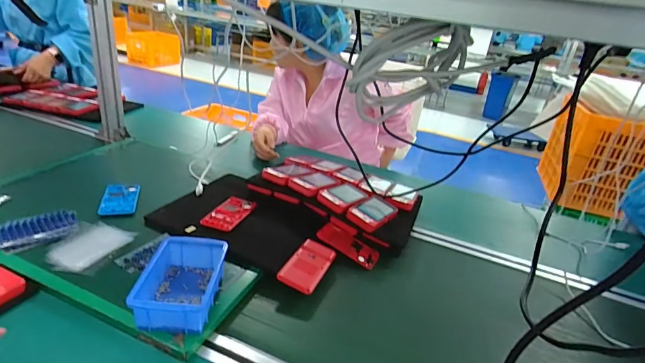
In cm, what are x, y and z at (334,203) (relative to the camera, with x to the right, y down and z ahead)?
(2.4, 4.3, 74.6)

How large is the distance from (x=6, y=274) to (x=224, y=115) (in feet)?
7.373

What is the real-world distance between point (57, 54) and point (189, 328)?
4.777 feet

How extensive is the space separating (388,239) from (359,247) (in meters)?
0.069

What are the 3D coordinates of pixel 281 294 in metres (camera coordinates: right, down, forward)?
(-0.066, 0.185, 0.622)

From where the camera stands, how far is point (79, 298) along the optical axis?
54.1cm

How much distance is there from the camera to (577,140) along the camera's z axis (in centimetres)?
179.0

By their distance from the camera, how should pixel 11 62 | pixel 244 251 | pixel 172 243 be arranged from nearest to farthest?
pixel 172 243
pixel 244 251
pixel 11 62

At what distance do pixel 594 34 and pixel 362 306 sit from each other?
49.6 cm

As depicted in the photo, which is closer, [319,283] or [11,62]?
[319,283]

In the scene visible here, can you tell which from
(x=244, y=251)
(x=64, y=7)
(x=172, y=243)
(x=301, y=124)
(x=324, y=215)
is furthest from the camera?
(x=64, y=7)

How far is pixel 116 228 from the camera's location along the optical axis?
0.677 m

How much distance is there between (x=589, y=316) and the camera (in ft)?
2.182

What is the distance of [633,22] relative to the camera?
0.836 ft

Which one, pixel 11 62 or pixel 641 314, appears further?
pixel 11 62

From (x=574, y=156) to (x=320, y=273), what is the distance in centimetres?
176.3

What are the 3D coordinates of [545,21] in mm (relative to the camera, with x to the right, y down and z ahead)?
(163, -117, 278)

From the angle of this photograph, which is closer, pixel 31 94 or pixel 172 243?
pixel 172 243

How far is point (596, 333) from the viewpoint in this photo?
2.092ft

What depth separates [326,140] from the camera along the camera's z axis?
133.6 cm

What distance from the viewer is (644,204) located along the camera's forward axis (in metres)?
1.079

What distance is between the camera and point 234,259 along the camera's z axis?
2.119ft

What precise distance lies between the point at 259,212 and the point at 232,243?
0.387 ft
